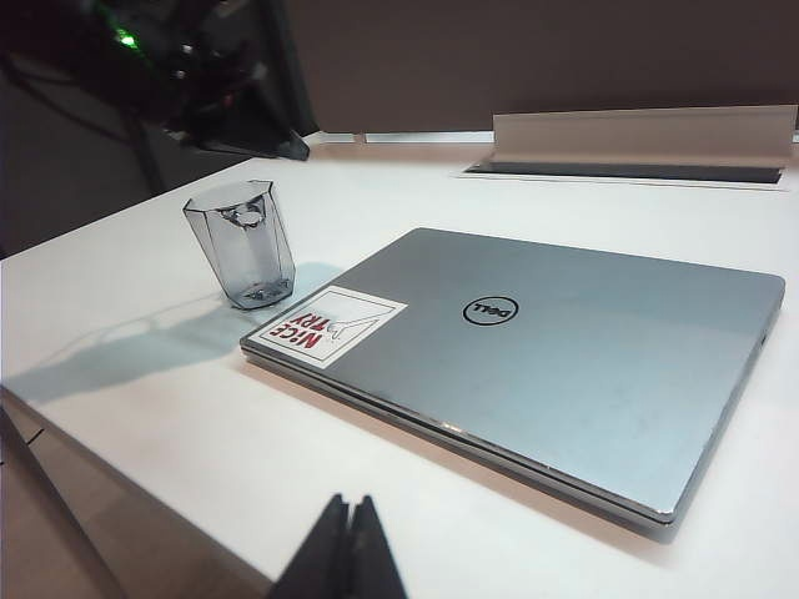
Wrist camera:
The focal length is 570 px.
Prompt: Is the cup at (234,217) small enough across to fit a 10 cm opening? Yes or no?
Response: Yes

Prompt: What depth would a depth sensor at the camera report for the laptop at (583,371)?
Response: 33.2 cm

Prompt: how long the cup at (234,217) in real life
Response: 11.7 cm

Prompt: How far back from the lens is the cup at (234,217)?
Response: 47.3 cm

